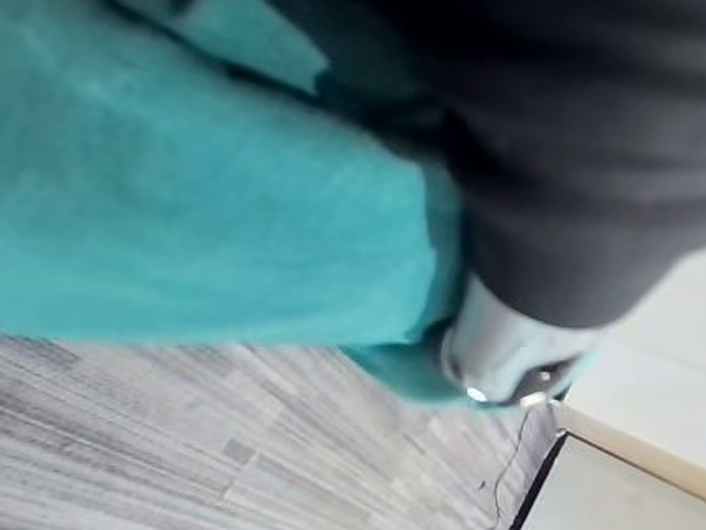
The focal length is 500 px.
(1) How far from pixel (552, 298) is pixel (418, 122), in inches? Round it. Digits only.
Solution: 2
(2) How far from pixel (50, 481) is pixel (329, 492), in inches? Round it. Digits only.
Solution: 25
(3) How far from pixel (153, 313) is pixel (37, 257), in inches? Round it. Digits only.
Solution: 1
(4) distance from camera to pixel (329, 492), in inches? Round it. Digits only.
Solution: 45
